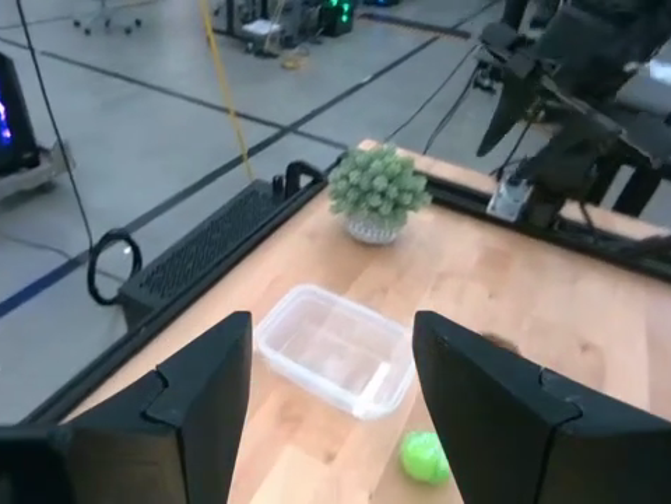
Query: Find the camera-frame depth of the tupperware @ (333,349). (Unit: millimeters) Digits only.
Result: 550
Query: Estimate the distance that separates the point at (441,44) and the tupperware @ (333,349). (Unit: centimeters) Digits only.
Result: 513.9
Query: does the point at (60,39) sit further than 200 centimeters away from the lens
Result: yes
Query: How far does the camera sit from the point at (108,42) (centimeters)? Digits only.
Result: 395.4
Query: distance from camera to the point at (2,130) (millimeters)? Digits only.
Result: 1901
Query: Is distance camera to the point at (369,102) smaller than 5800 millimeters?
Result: yes
